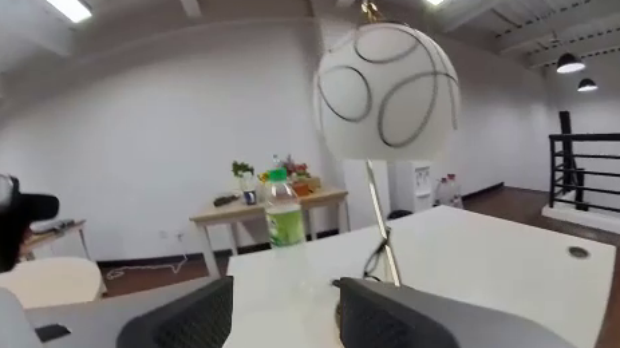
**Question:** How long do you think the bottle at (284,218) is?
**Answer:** Around 12.8 centimeters.

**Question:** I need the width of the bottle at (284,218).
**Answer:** Around 5.5 centimeters.

